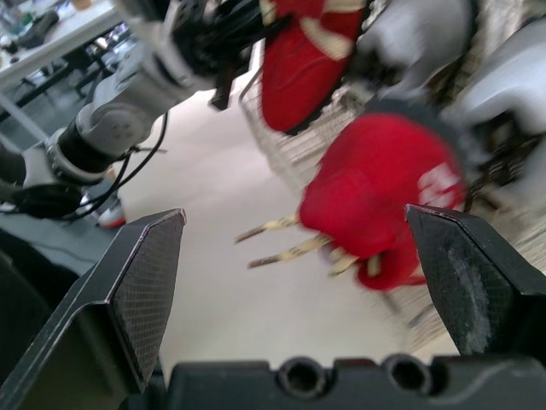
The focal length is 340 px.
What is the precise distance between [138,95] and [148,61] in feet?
0.109

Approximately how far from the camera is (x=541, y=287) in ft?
0.192

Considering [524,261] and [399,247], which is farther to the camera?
[399,247]

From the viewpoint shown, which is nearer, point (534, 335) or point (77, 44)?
point (534, 335)

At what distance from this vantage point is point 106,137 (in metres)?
0.321

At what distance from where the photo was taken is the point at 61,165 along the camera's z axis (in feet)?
1.116

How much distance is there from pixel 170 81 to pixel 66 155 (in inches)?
5.91

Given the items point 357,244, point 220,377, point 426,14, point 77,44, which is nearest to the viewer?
point 220,377

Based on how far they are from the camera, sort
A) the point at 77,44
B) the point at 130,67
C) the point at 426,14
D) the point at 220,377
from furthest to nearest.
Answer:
the point at 77,44 > the point at 130,67 > the point at 426,14 > the point at 220,377

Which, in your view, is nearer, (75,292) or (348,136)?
(75,292)

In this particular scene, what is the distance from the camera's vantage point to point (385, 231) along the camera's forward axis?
5.23 inches

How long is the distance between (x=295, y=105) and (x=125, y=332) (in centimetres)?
20.2

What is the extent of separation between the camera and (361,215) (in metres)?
0.131

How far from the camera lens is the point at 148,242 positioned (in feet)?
0.246

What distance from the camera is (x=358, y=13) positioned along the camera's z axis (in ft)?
0.634

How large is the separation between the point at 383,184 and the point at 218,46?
0.170m

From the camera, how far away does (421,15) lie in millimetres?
189

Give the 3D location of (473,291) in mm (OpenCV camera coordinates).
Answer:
(43, 19, 70)

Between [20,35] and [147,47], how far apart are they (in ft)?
3.822

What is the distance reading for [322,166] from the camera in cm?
15.0

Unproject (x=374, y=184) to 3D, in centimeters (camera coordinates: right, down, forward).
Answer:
(4.0, -0.8, 13.0)

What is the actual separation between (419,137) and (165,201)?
35.8 cm

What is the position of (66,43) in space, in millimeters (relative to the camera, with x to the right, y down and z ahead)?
(-660, -515, 1049)
